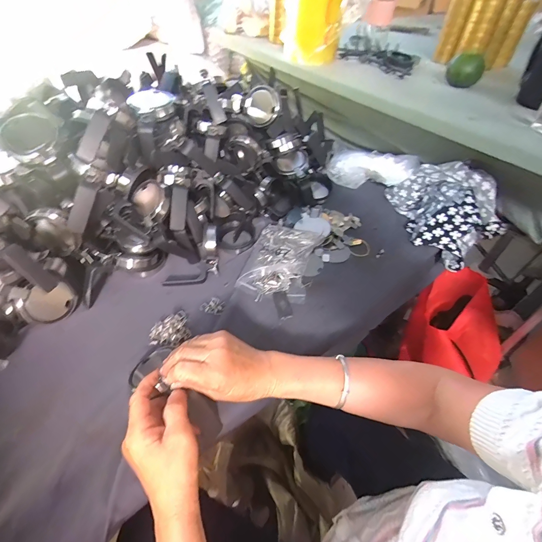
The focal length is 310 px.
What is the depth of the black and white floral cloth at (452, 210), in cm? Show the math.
Edge pixels: (403, 181), (463, 268)
True size: about 21.3 cm
Size in the image = sqrt((463 - 403)^2 + (268 - 181)^2) = 106 px
Depth = focal length * true size / size in the image = 310 * 21.3 / 106 = 62.3 cm
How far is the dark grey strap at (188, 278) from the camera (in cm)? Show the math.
Edge pixels: (161, 282), (207, 276)
True size: about 7.7 cm
Size in the image = sqrt((207 - 161)^2 + (282 - 276)^2) = 46 px
Depth = focal length * true size / size in the image = 310 * 7.7 / 46 = 51.9 cm
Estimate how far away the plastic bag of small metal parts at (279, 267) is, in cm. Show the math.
Edge pixels: (294, 228), (256, 300)
True size: about 14.4 cm
Size in the image = sqrt((294 - 256)^2 + (300 - 228)^2) = 81 px
Depth = focal length * true size / size in the image = 310 * 14.4 / 81 = 55.1 cm
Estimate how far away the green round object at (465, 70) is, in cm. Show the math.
Edge pixels: (445, 70), (484, 70)
True size: about 8.4 cm
Size in the image = 484 - 445 = 39 px
Depth = focal length * true size / size in the image = 310 * 8.4 / 39 = 66.8 cm
